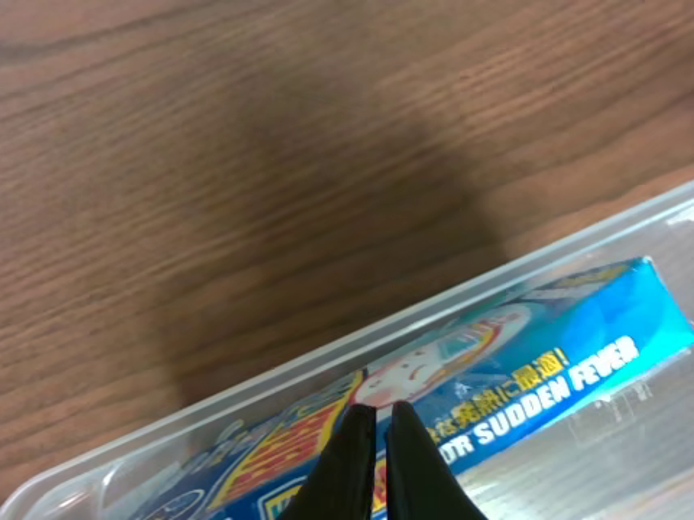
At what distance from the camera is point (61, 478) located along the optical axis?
0.713 ft

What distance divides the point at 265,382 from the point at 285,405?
14 millimetres

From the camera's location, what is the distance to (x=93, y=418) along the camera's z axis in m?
0.221

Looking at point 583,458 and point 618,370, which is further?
point 583,458

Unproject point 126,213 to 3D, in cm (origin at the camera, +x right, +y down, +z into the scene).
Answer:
(-10.7, -2.3, 23.3)

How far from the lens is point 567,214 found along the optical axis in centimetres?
22.3

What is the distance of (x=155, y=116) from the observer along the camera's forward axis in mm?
240

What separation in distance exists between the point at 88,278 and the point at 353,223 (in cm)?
12.9

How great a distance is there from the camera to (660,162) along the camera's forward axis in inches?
8.87

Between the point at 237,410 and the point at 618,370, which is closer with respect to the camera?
the point at 618,370

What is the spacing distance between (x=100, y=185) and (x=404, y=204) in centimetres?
14.9

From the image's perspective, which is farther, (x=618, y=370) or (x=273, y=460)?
(x=273, y=460)

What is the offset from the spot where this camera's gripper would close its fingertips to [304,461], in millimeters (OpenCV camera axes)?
(-15, 17, 23)

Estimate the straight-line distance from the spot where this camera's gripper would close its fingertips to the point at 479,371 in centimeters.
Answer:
3.7

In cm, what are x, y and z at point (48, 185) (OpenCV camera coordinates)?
(-14.6, -3.7, 23.7)

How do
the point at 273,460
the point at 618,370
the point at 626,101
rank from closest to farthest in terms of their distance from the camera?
the point at 618,370, the point at 273,460, the point at 626,101

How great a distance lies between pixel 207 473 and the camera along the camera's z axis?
6.43 inches

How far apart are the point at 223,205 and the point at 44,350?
0.352ft

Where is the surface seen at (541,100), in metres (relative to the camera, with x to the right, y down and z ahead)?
(0.099, -0.081, 0.232)

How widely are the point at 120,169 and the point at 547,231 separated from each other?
8.32 inches

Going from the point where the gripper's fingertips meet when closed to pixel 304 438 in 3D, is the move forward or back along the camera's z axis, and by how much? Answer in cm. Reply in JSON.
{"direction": "forward", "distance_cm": 4.3}

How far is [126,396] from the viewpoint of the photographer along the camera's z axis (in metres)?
0.221

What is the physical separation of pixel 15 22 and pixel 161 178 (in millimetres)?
117

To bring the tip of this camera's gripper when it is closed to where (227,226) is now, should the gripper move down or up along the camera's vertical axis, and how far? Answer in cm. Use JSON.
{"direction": "up", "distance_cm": 5.0}

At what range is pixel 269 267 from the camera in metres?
0.226

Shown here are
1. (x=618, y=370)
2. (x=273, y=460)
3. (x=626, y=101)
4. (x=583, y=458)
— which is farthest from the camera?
(x=626, y=101)

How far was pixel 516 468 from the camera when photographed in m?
0.209
